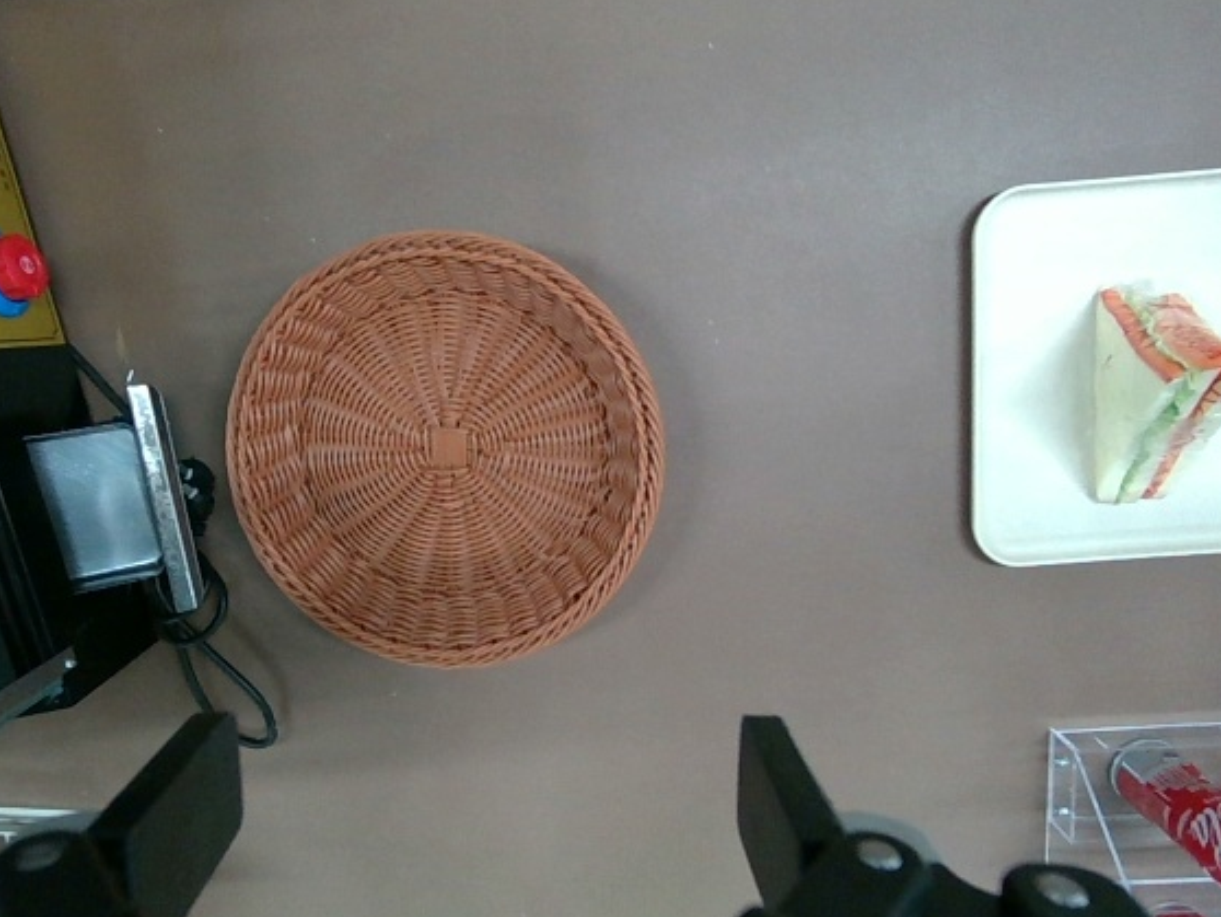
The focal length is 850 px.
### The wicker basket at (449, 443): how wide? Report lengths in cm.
28.8 cm

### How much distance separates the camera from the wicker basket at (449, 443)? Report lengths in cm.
59.7 cm

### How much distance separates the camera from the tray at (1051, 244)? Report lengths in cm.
57.2 cm

